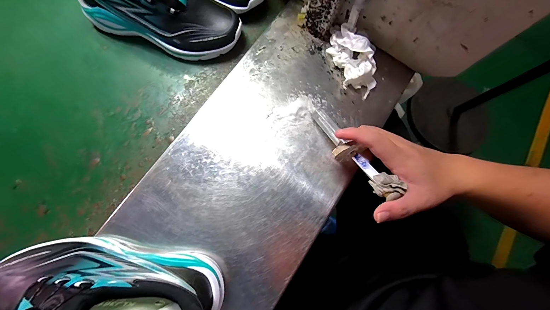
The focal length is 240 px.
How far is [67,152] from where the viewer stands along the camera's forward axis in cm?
34.3

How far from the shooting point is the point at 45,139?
345mm

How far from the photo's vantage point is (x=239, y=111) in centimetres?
35.0

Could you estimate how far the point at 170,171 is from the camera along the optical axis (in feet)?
1.049

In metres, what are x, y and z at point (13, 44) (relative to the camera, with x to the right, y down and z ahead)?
(-0.413, -0.174, 0.374)

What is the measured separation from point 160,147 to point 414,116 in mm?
1205

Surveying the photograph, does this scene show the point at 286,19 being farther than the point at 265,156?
Yes

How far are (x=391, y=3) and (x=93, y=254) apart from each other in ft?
1.545

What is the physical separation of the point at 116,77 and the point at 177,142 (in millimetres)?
163

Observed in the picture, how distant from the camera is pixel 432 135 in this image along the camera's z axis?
117.8 cm

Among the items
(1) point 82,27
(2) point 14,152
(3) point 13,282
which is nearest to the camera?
(3) point 13,282

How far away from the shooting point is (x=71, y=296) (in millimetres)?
186

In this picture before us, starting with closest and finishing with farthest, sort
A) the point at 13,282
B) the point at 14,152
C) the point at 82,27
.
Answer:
the point at 13,282, the point at 14,152, the point at 82,27

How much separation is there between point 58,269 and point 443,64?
53.1cm

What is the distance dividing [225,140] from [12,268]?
10.23 inches

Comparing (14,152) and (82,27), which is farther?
(82,27)

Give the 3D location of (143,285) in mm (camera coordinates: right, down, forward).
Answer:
(-119, 118, 213)

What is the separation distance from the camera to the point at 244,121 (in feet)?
1.139

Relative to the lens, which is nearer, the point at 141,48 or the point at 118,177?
the point at 118,177

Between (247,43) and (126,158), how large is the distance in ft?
0.879

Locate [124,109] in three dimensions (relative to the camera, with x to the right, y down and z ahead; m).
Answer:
(-0.233, -0.070, 0.365)

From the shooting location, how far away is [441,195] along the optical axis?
257 millimetres

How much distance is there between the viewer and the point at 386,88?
1.219 feet
